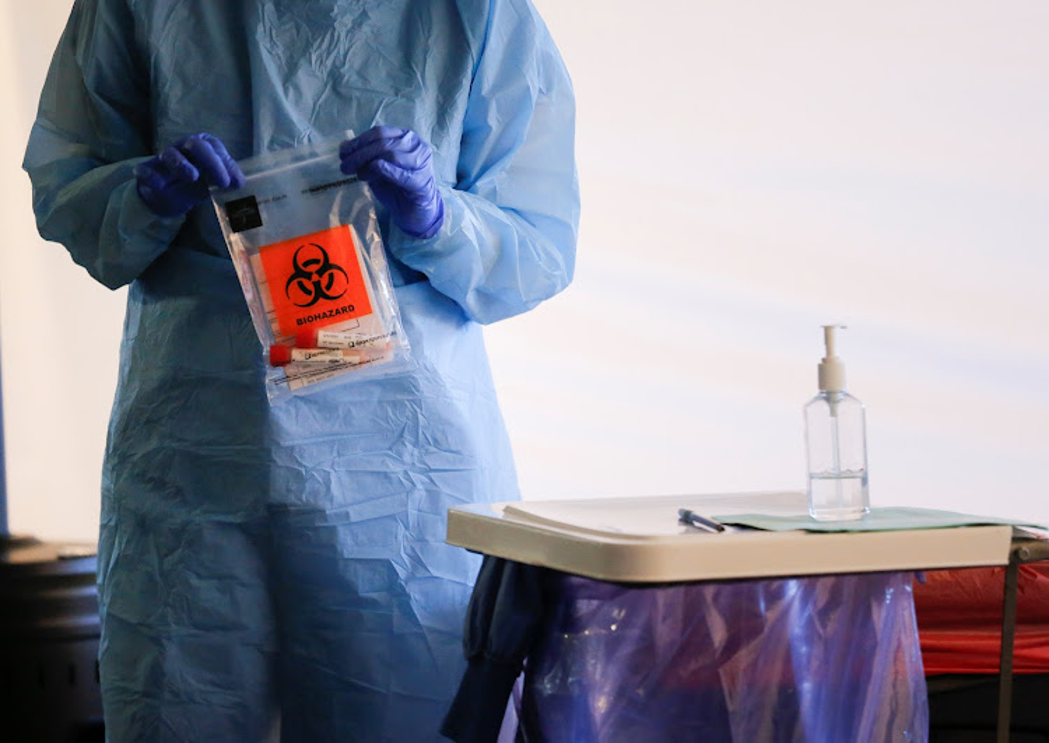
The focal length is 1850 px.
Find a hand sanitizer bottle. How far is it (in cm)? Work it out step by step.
Pixel: (835, 444)
Edges: (830, 325), (839, 519)
Apparent size = sqrt((839 - 830)^2 + (519 - 325)^2) = 194 px
Actual size: about 18.5 cm
Depth = focal length * actual size / apparent size = 1850 * 18.5 / 194 = 176.4 cm
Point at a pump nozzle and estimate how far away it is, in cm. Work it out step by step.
Pixel: (831, 363)
Edges: (831, 325), (831, 391)
Apparent size = 391 - 325 = 66 px
Actual size: about 6.2 cm
Depth = focal length * actual size / apparent size = 1850 * 6.2 / 66 = 173.8 cm
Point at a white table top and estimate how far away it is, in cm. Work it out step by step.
Pixel: (695, 550)
Edges: (448, 529), (1006, 550)
Apparent size = sqrt((1006 - 448)^2 + (550 - 529)^2) = 558 px
Actual size: about 49.1 cm
Depth = focal length * actual size / apparent size = 1850 * 49.1 / 558 = 162.8 cm
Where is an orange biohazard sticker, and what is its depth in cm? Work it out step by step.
Pixel: (315, 280)
Edges: (267, 283), (364, 277)
Apparent size = sqrt((364 - 267)^2 + (283 - 277)^2) = 97 px
Actual size: about 10.5 cm
Depth = focal length * actual size / apparent size = 1850 * 10.5 / 97 = 200.3 cm
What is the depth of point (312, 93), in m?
2.07
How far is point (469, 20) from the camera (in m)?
2.12
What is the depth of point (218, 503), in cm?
199.4
